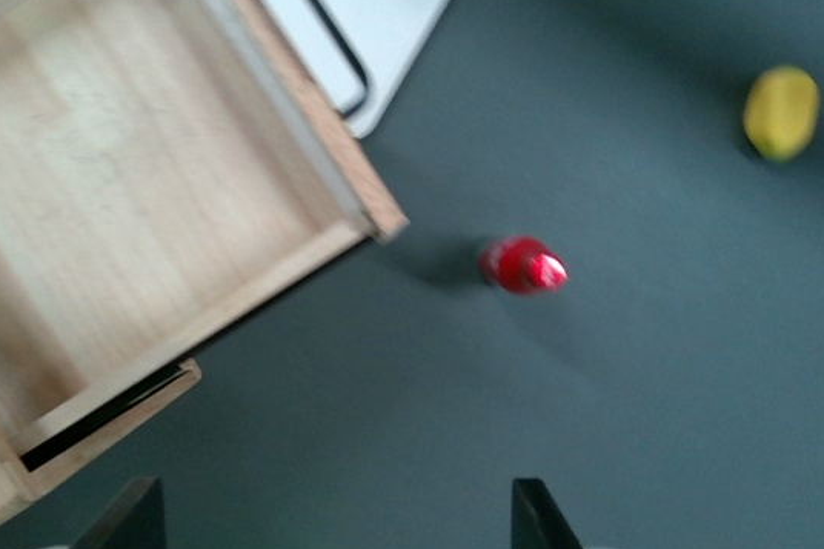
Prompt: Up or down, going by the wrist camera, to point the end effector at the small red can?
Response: up

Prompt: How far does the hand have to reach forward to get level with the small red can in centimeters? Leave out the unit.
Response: 32.6

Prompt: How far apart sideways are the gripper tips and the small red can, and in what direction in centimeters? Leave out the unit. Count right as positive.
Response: 12.9

